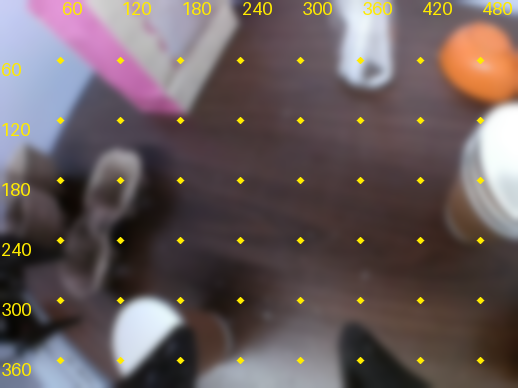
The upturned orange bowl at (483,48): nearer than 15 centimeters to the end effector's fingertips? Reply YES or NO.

NO

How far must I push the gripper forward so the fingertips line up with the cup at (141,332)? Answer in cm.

6.5

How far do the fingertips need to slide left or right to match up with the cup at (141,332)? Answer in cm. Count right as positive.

-10.0

